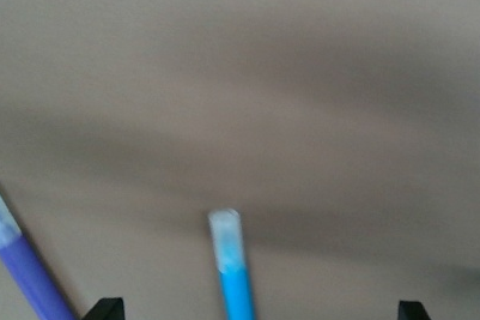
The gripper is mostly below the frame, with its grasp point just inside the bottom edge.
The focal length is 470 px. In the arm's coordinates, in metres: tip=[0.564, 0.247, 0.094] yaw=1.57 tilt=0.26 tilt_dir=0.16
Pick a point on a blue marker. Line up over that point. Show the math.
Blue marker: pixel (224, 219)
Going straight down, the gripper lands at: (268, 186)
Gap right in the image ≈ -0.025 m
Gap up in the image ≈ -0.019 m
Image right, in the arm's axes = (cos(yaw), sin(yaw)) = (cos(1.57), sin(1.57)) = (0.001, 1.000)
Image up, in the arm's axes = (-sin(yaw), cos(yaw)) = (-1.000, 0.001)
Move = gap right × image right + gap up × image up = -0.025 × (0.001, 1.000) + (-0.019) × (-1.000, 0.001) = (0.019, -0.025) m
Target = tip + move = (0.564, 0.247) + (0.019, -0.025) = (0.583, 0.222) m
Distance to move = √(0.019² + (-0.025)²) = 0.031 m
Lined up to begin with (within 0.02 m)? 0.031 ≥ 0.02, so no
